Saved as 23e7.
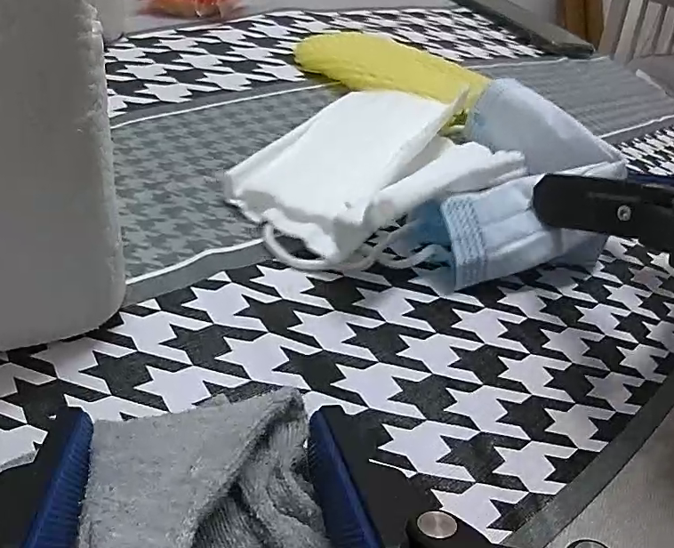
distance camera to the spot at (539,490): 14 cm.
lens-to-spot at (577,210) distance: 18 cm.
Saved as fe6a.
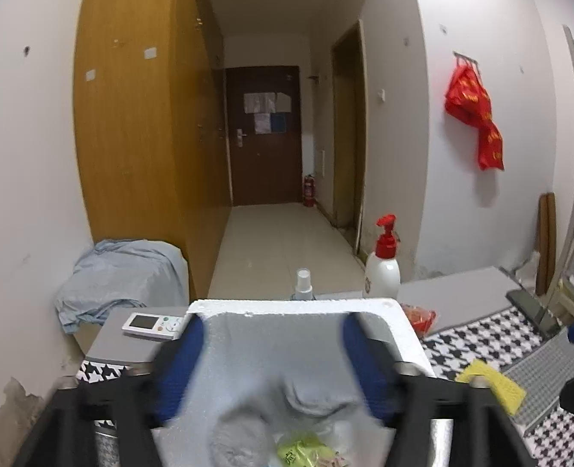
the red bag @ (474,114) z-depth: 102 cm.
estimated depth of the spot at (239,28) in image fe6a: 269 cm.
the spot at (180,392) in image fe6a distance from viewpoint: 7 cm.
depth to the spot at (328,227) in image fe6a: 295 cm.
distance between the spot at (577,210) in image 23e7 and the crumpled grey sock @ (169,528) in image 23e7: 16 cm.
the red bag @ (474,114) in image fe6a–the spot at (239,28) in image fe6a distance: 311 cm.
